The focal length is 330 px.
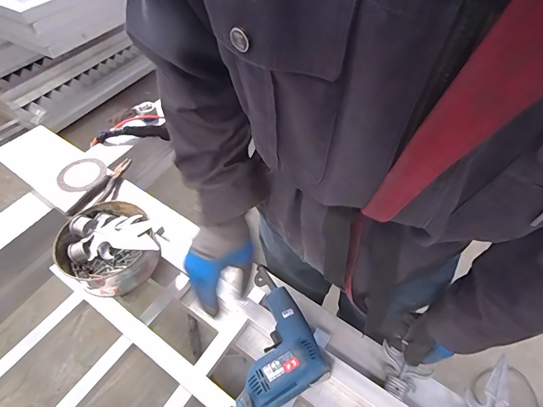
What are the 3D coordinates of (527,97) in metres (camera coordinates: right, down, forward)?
(0.118, -0.049, 0.152)

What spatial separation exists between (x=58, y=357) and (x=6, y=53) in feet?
5.357

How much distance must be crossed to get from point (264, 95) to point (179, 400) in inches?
18.53

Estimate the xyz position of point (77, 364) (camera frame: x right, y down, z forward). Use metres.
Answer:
(-0.702, 0.585, 1.193)

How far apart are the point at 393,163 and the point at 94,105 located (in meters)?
2.171

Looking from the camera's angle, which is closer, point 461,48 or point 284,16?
point 461,48

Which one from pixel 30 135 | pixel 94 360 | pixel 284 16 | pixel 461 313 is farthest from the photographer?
pixel 94 360

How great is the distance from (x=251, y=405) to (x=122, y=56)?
8.008ft

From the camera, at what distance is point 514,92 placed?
155 mm

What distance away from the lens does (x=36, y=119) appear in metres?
1.922

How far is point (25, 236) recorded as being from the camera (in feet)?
2.594

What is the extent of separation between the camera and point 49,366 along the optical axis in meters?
1.137

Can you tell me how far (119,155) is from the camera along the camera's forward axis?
3.147ft

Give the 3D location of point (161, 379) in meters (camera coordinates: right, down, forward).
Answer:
(-0.389, 0.624, 1.165)

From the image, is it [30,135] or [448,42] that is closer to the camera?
[448,42]

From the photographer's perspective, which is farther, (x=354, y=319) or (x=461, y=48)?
(x=354, y=319)

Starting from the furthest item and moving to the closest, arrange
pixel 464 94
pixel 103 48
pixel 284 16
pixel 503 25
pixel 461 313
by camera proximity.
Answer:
1. pixel 103 48
2. pixel 461 313
3. pixel 284 16
4. pixel 464 94
5. pixel 503 25

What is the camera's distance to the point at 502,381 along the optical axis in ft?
1.671

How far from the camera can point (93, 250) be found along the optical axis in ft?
1.878

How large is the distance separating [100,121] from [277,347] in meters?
1.990

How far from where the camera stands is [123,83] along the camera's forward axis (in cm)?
209.8

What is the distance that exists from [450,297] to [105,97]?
215.0cm

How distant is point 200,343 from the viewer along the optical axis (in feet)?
3.938
